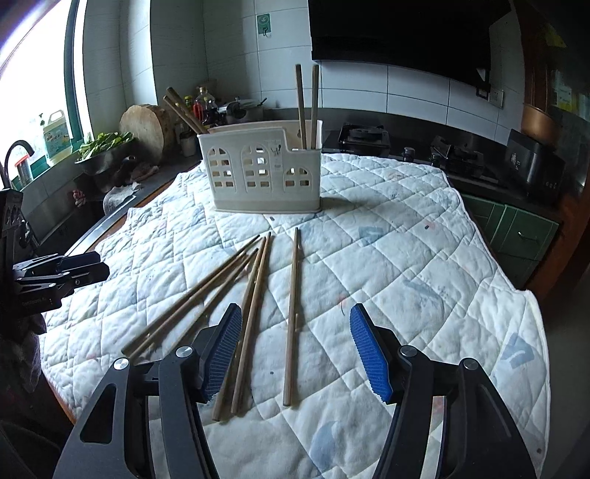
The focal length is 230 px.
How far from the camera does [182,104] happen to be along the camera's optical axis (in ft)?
0.80

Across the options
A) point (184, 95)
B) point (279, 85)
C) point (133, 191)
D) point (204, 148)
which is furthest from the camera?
point (279, 85)

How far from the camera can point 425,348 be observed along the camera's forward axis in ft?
0.57

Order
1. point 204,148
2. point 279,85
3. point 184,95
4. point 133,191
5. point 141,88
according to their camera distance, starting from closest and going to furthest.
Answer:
1. point 204,148
2. point 133,191
3. point 141,88
4. point 184,95
5. point 279,85

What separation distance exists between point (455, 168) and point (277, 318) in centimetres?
81.5

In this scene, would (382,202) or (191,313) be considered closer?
(191,313)

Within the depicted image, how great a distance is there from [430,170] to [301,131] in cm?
44.0

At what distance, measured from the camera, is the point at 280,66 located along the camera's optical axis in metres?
0.87

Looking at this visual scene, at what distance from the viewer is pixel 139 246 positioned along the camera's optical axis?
32.4cm

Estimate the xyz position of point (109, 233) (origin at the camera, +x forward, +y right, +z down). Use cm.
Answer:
(39.6, -42.5, -4.2)

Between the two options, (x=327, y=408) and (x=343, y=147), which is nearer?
(x=327, y=408)

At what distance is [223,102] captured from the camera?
1.05m

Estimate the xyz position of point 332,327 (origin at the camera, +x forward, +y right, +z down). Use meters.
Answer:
(0.205, 0.036, 0.073)

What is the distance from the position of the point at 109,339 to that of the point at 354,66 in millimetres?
1254

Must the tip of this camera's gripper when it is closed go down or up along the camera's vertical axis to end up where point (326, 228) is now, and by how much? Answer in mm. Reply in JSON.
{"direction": "up", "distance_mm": 70}

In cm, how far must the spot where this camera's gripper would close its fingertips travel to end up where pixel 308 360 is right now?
7.8

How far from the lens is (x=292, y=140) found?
335 mm

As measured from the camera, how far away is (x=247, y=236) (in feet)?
1.06

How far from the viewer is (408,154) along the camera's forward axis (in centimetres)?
66.3

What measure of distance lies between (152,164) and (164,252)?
685mm

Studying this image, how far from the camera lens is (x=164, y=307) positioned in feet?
0.75

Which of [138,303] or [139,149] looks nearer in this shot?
[138,303]

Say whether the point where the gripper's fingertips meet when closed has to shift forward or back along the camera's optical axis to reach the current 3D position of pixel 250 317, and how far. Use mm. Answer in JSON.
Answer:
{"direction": "forward", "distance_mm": 83}

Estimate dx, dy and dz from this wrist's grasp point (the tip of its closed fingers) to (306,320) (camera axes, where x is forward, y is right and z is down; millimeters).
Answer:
(85, 11, 31)

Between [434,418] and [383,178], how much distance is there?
1.545ft

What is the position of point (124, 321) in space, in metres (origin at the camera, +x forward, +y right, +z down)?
(0.209, -0.205, 0.086)

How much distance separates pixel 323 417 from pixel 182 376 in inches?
5.14
